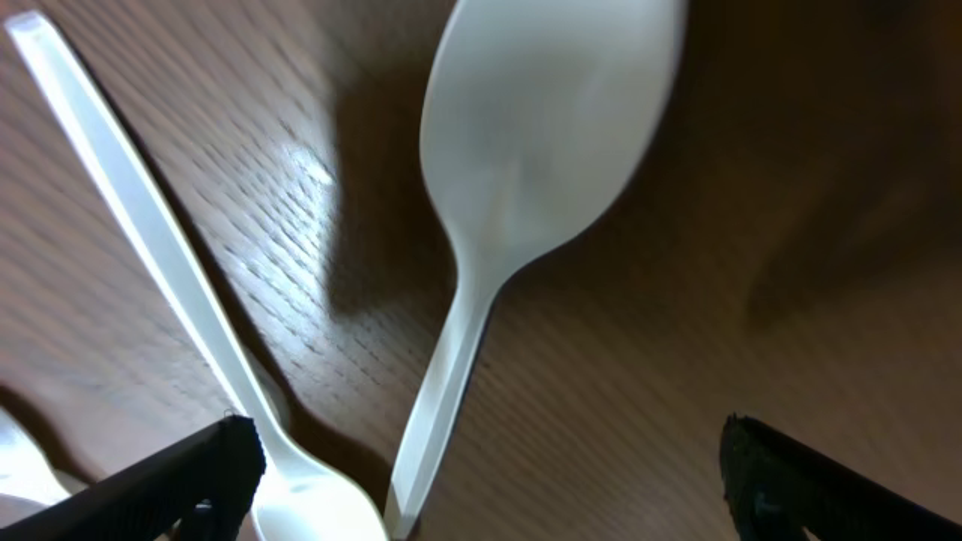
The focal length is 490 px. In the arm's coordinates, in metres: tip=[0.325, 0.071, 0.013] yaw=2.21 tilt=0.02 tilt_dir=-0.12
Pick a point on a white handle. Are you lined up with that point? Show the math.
White handle: at (426, 438)
Going straight down, the gripper lands at: (482, 361)
Gap right in the image ~ -0.015 m
Gap up in the image ~ -0.025 m
Image right, in the arm's axes = (cos(yaw), sin(yaw)) = (cos(2.21), sin(2.21)) = (-0.597, 0.803)
Image up, in the arm's axes = (-sin(yaw), cos(yaw)) = (-0.803, -0.597)
Move = gap right * image right + gap up * image up = -0.015 * (-0.597, 0.803) + (-0.025) * (-0.803, -0.597) = (0.029, 0.003) m
New position = tip + move = (0.325, 0.071) + (0.029, 0.003) = (0.354, 0.074) m
Length of the move = sqrt(0.029**2 + 0.003**2) = 0.029 m
Lined up (within 0.02 m)? 0.029 >= 0.02, so no
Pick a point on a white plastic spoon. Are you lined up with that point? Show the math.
White plastic spoon: at (552, 74)
Going straight down, the gripper lands at: (482, 361)
Gap right in the image ~ 0.011 m
Gap up in the image ~ 0.065 m
Image right, in the arm's axes = (cos(yaw), sin(yaw)) = (cos(2.21), sin(2.21)) = (-0.597, 0.803)
Image up, in the arm's axes = (-sin(yaw), cos(yaw)) = (-0.803, -0.597)
Move = gap right * image right + gap up * image up = 0.011 * (-0.597, 0.803) + 0.065 * (-0.803, -0.597) = (-0.059, -0.030) m
New position = tip + move = (0.325, 0.071) + (-0.059, -0.030) = (0.266, 0.041) m
Length of the move = sqrt((-0.059)**2 + (-0.030)**2) = 0.066 m
Lined up (within 0.02 m)? 0.066 >= 0.02, so no
